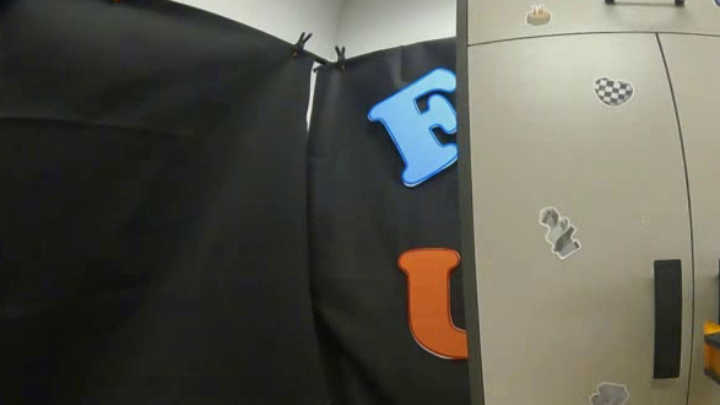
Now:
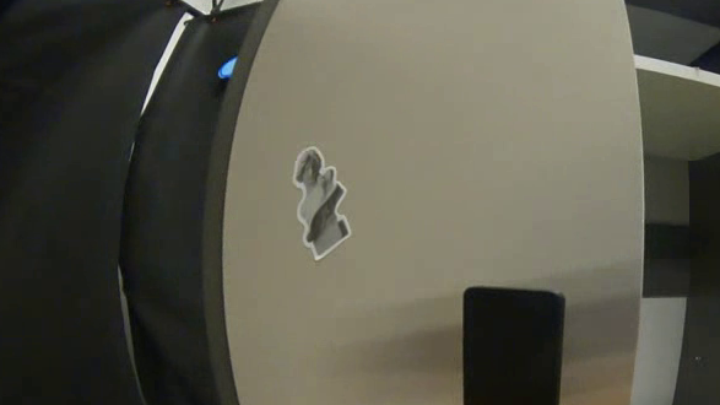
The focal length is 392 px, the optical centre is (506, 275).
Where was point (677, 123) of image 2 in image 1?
out of view
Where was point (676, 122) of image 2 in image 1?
out of view
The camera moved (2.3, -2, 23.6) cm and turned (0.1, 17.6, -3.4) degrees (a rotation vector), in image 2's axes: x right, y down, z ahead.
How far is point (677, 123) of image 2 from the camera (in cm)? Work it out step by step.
In image 1: out of view, so can't triangulate
Depth by eye: about 33.7 cm
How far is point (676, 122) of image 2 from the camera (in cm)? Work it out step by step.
In image 1: out of view, so can't triangulate
Depth by eye: about 33.4 cm
